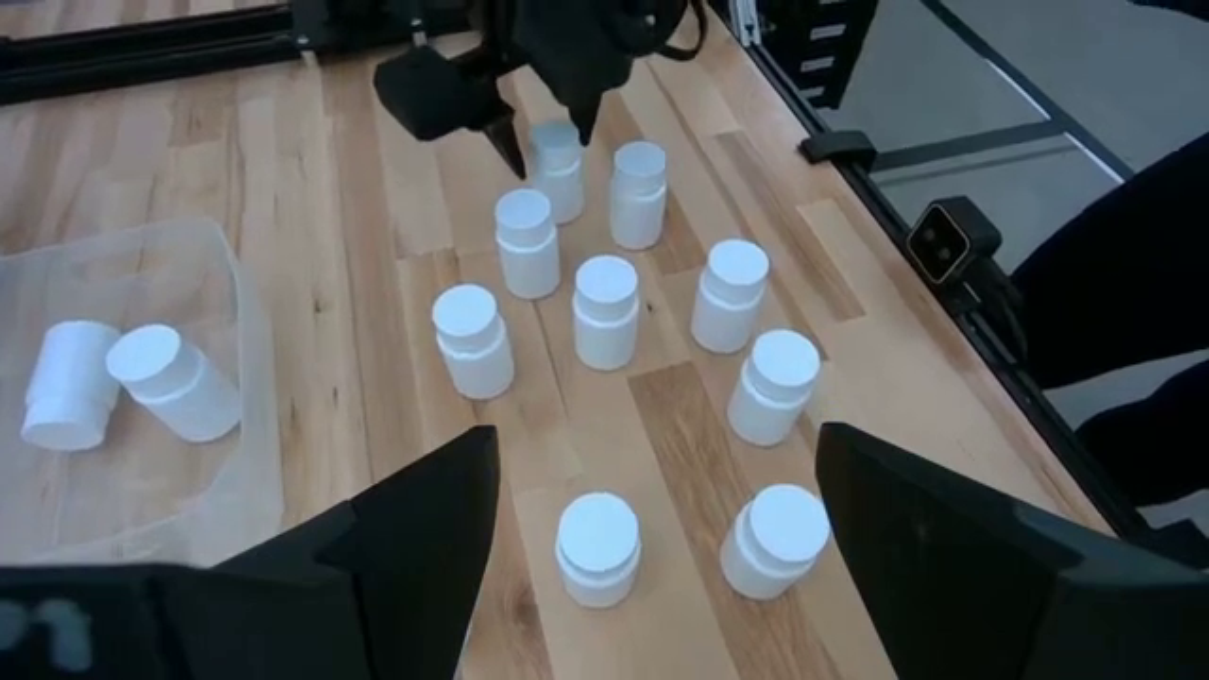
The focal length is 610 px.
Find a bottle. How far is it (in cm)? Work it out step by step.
Pixel: (605, 310)
Edges: (573, 313), (637, 313)
Apparent span = 637 − 573 = 64 px
True span ≈ 3.8 cm
Distance = focal length × true span ÷ apparent span = 610 × 3.8 ÷ 64 = 36.2 cm
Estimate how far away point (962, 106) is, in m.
1.919
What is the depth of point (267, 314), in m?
0.422
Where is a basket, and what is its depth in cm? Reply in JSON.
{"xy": [208, 284], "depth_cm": 43.8}
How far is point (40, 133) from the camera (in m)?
0.533
